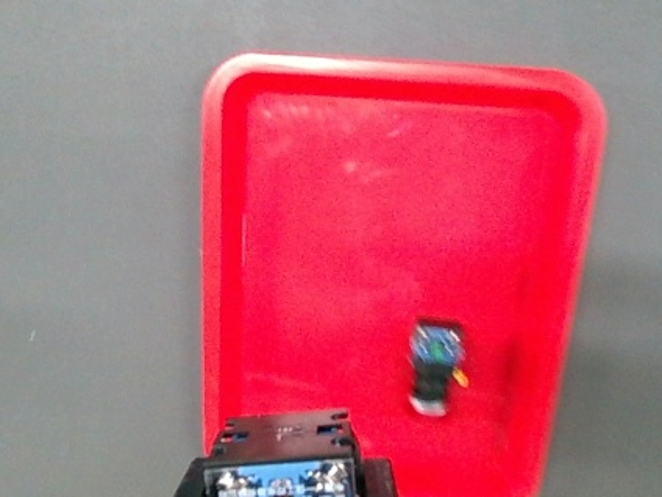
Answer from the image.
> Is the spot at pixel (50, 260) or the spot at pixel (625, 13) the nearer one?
the spot at pixel (625, 13)
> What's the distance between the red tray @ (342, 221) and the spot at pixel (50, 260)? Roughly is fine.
around 24 centimetres
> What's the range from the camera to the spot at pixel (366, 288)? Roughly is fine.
around 46 centimetres
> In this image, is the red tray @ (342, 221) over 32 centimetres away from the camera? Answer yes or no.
yes
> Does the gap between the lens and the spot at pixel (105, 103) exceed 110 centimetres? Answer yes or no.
no
